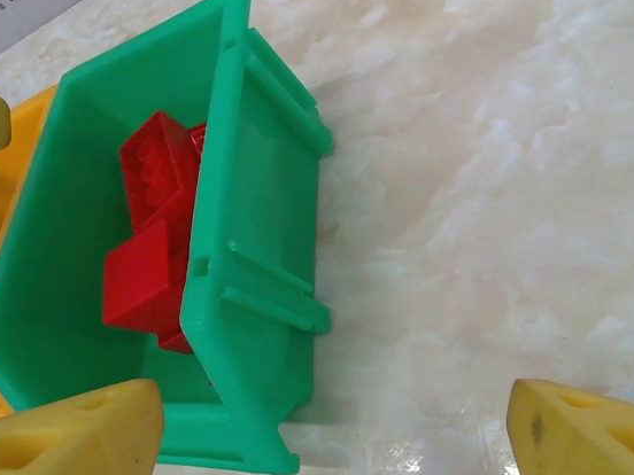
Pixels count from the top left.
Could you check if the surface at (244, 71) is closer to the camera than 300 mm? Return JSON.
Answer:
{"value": true}
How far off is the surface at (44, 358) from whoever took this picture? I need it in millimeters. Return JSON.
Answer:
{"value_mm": 193}
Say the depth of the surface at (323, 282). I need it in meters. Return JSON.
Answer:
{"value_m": 0.202}
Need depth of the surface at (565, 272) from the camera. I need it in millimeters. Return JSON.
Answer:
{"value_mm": 153}
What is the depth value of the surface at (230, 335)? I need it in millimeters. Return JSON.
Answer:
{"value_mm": 133}
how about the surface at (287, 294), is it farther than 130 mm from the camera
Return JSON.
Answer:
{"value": true}
